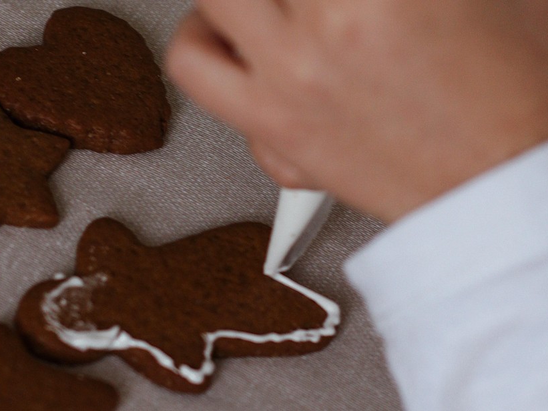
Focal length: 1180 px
Q: Length of the gingerbread cookie near 174,305 (longest side)? Answer in millimetres. Answer in JSON.
A: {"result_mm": 90}
